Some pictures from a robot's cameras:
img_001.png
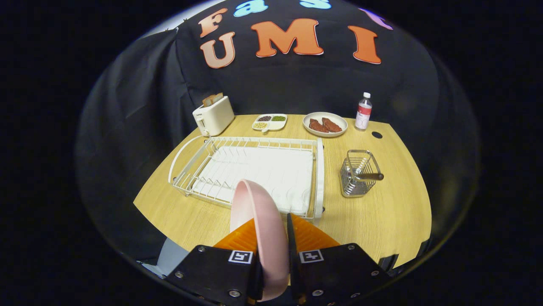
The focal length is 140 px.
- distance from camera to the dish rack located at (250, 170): 16.6in
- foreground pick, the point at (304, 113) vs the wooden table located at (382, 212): the wooden table located at (382, 212)
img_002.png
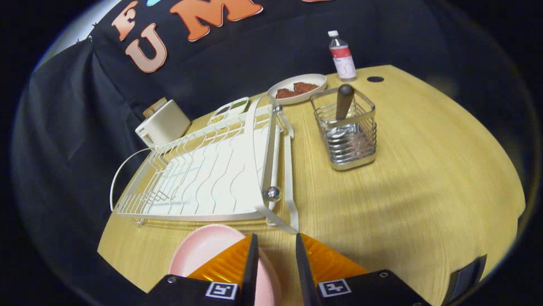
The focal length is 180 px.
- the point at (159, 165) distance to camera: 19.6in
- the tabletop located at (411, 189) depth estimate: 7.1in
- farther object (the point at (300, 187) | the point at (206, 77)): the point at (206, 77)
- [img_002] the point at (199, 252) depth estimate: 8.3in
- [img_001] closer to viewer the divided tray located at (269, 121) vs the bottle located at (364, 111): the bottle
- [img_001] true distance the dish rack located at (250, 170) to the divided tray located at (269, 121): 12.8in
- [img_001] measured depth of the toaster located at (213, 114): 21.3in
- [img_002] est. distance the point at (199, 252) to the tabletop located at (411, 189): 12.2in
